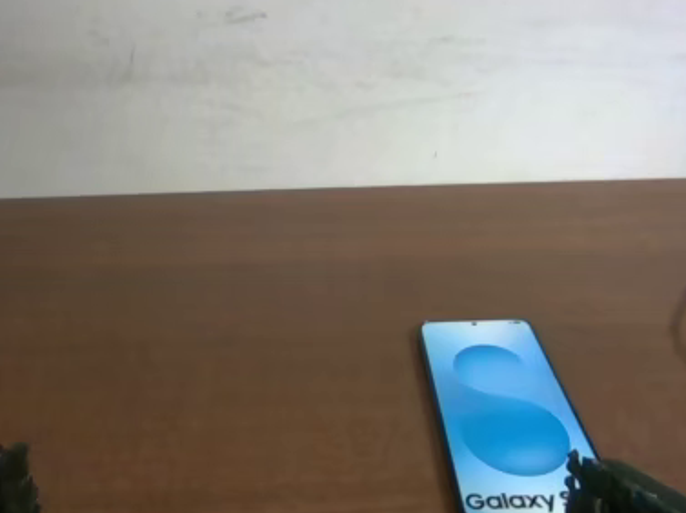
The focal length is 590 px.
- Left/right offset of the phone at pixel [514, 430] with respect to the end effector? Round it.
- Probably 11 centimeters right.
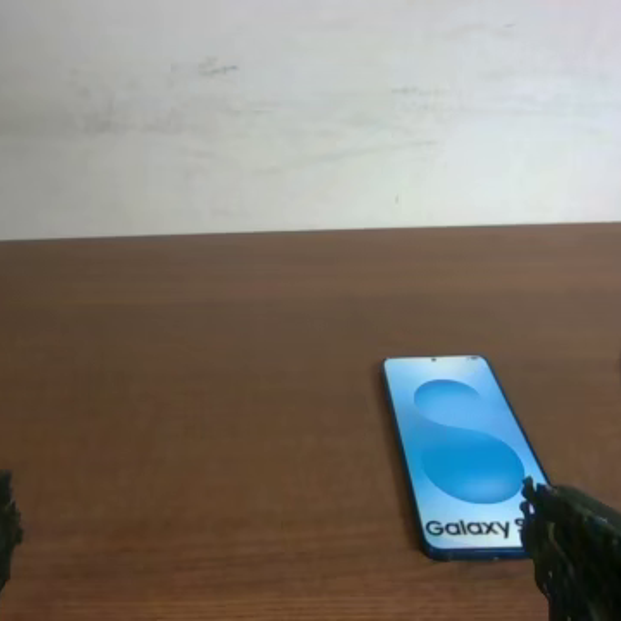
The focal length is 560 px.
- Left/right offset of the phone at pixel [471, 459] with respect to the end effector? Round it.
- Probably 11 centimeters right.
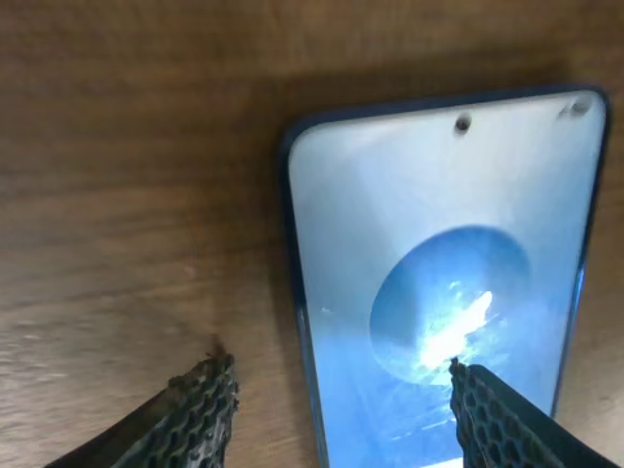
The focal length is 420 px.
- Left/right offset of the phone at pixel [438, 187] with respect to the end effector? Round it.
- Probably 2 centimeters right.
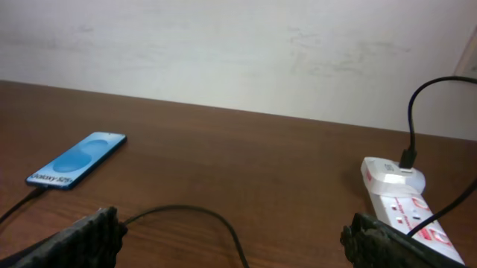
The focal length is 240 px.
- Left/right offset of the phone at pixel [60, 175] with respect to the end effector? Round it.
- Probably 27 centimeters left.
